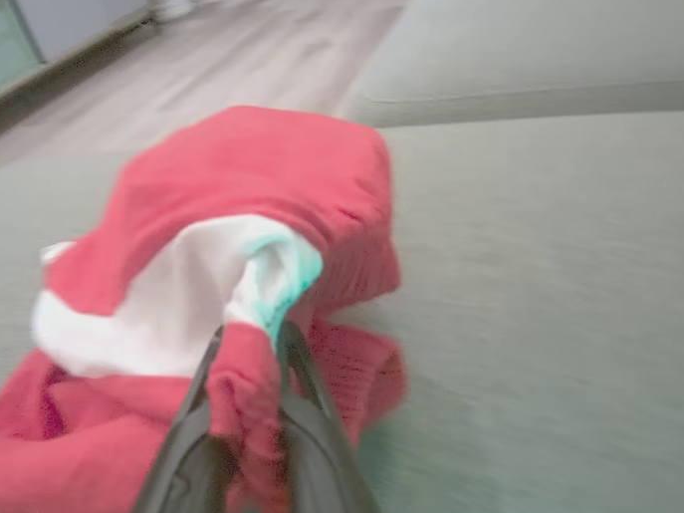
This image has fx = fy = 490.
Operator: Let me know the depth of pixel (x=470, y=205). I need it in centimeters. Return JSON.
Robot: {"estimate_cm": 26.9}
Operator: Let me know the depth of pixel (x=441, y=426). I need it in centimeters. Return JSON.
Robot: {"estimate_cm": 17.0}
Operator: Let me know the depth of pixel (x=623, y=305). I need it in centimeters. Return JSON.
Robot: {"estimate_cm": 20.2}
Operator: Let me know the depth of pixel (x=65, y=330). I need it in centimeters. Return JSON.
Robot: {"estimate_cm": 13.9}
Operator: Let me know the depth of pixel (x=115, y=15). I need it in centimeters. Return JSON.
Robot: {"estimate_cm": 250.2}
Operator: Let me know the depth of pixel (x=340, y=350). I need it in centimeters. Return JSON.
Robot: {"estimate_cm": 14.9}
